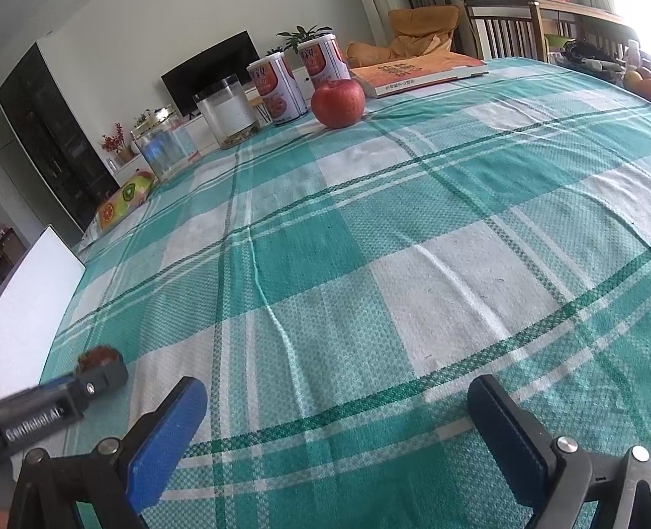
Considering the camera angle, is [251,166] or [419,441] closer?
[419,441]

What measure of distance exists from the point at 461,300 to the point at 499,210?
0.247 feet

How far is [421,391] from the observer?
0.367ft

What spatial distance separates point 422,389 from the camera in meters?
0.112

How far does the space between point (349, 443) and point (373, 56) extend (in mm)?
2117

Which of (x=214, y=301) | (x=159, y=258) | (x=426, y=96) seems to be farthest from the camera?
(x=426, y=96)

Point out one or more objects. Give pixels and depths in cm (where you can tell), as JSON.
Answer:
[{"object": "orange book", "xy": [419, 72], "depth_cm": 40.1}, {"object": "black-lidded jar", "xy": [228, 117], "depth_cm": 45.9}, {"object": "clear gold-lidded jar", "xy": [165, 145]}, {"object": "fruit-print bag", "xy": [122, 200], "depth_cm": 46.2}]

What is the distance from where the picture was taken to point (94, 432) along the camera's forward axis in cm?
15.2

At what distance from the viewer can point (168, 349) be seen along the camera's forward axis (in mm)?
183

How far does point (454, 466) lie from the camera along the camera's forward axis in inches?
3.36

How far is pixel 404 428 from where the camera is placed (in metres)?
0.103

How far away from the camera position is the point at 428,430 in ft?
0.326

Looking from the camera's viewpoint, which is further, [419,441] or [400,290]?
[400,290]

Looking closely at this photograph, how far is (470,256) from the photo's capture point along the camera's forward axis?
0.499 ft

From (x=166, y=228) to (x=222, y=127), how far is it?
0.231 meters

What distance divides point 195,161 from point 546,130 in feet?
1.706

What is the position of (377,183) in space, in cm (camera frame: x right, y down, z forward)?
(4.0, -6.4, 23.5)

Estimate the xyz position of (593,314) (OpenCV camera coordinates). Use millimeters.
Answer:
(123, 20, 101)
